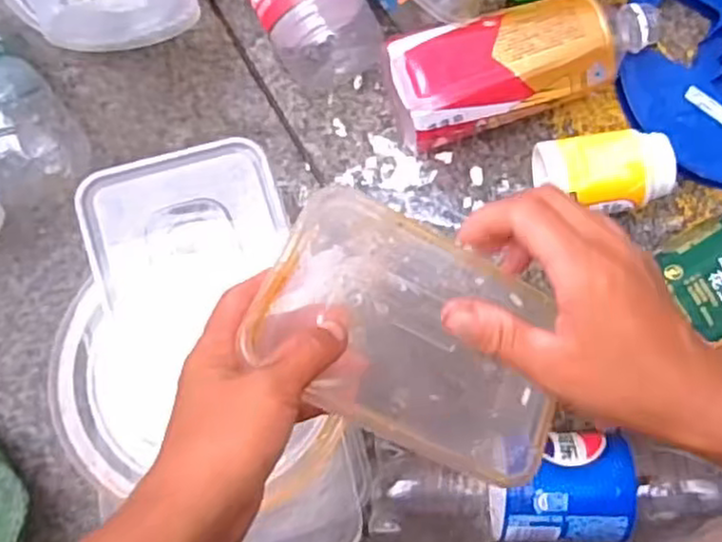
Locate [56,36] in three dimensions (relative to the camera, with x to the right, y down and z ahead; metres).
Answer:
(-0.175, -0.140, 0.454)

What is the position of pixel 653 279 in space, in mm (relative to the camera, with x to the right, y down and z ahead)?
(124, 3, 285)

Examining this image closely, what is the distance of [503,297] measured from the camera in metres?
0.393

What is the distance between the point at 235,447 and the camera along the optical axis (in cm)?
29.9

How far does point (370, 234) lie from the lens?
1.241ft

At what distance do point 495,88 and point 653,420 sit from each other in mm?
227

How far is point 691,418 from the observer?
0.888ft

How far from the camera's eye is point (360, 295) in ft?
1.195

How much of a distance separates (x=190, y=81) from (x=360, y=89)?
0.367 feet

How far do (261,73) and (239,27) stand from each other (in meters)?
0.035

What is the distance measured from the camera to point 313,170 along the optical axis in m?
0.489

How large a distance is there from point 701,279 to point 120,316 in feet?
1.133

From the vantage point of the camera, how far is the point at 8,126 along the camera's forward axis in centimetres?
45.4

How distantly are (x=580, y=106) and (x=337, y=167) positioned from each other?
174 millimetres

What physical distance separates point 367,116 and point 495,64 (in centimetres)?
10.4

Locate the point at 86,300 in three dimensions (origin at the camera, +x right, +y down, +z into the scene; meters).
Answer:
(-0.156, 0.016, 0.458)

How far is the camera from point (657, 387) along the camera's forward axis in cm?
27.3

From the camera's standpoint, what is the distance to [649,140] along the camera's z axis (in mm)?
429
